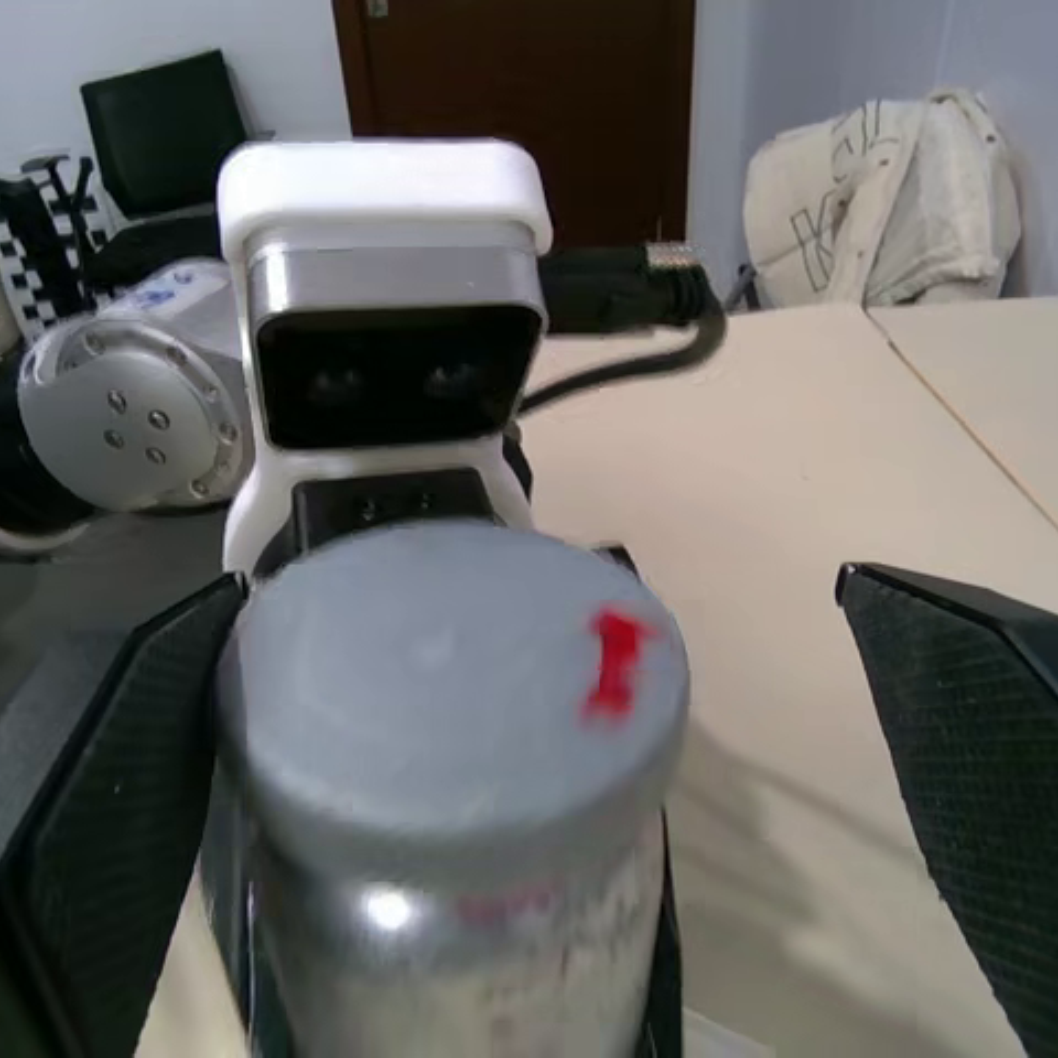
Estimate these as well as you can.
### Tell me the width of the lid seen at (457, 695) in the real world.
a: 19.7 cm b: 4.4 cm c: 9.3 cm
b

